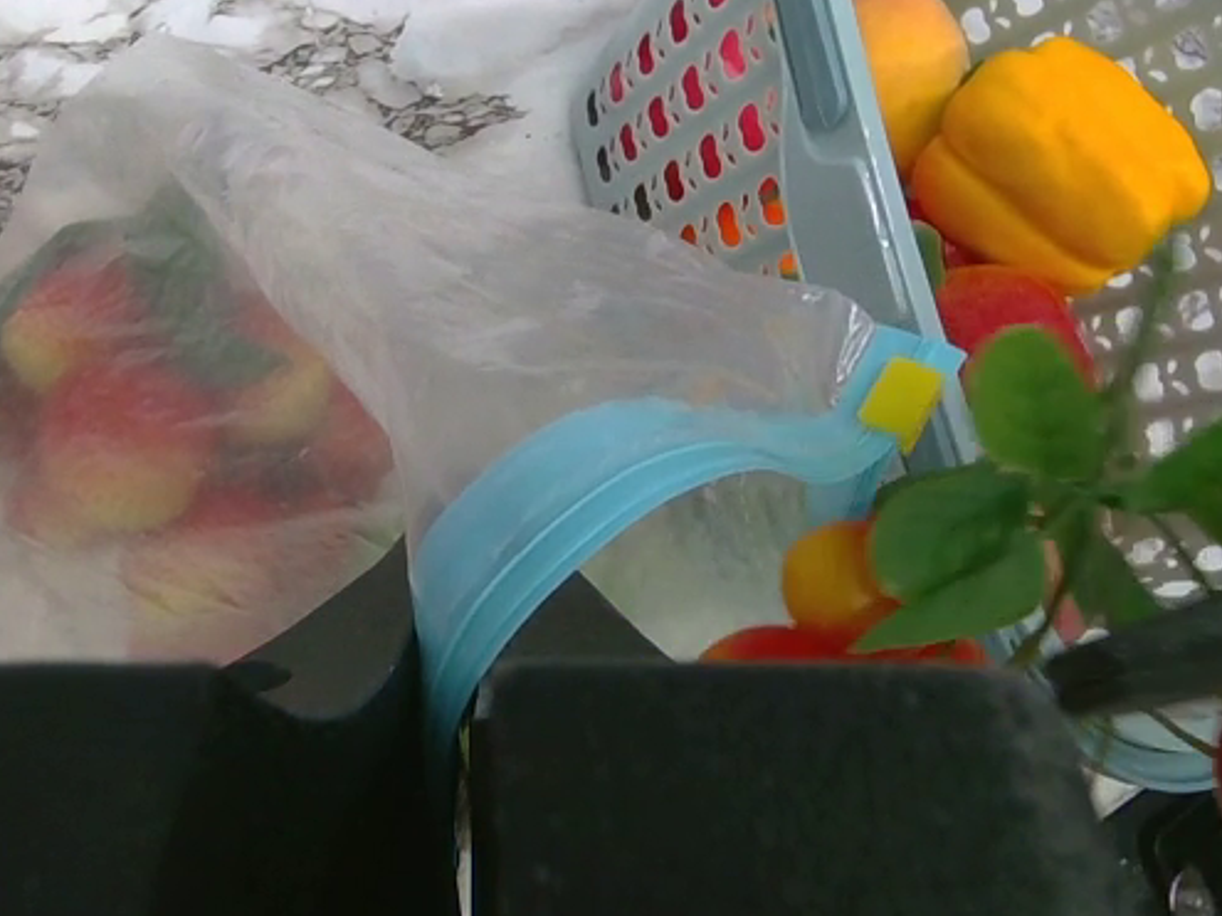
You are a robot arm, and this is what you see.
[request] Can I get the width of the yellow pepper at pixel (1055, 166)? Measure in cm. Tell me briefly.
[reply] Somewhere near 8 cm.
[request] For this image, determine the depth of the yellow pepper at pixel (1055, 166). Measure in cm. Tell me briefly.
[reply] 31 cm, roughly.
